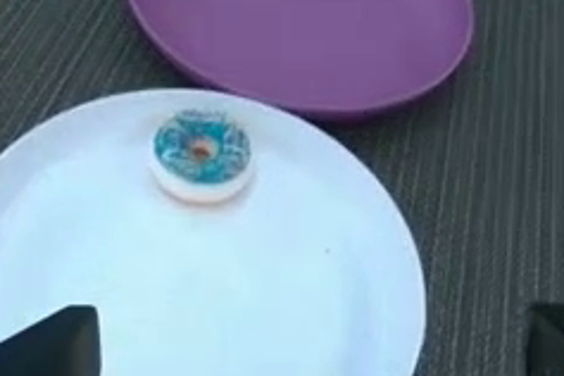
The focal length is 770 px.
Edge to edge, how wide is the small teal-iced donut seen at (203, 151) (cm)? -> 4.5 cm.
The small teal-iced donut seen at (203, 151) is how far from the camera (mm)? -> 358 mm.
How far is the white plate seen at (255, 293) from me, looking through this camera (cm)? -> 33.4 cm.
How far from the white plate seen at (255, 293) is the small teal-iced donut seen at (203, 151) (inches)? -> 2.8 in.
